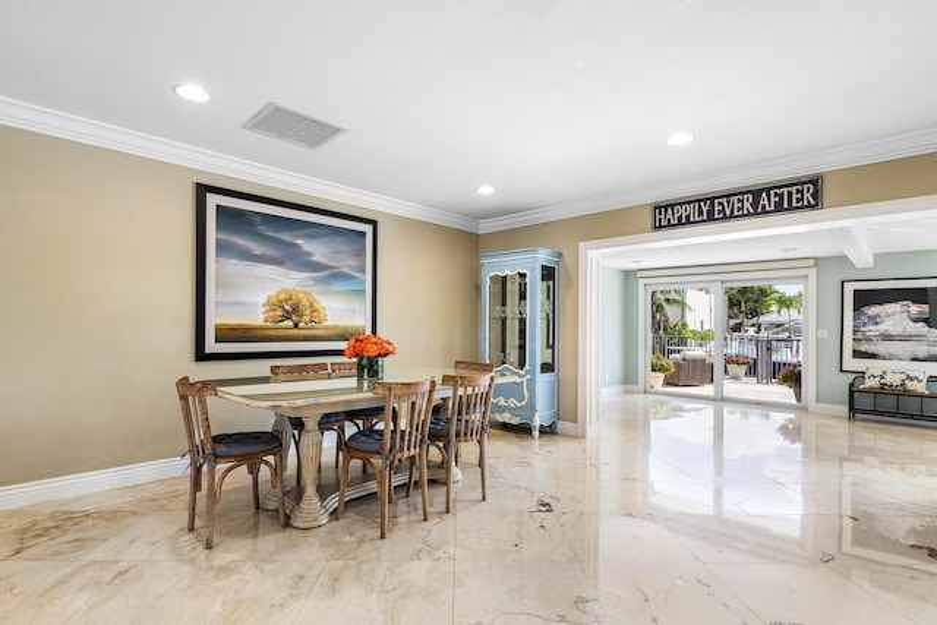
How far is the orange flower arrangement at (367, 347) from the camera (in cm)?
349.4
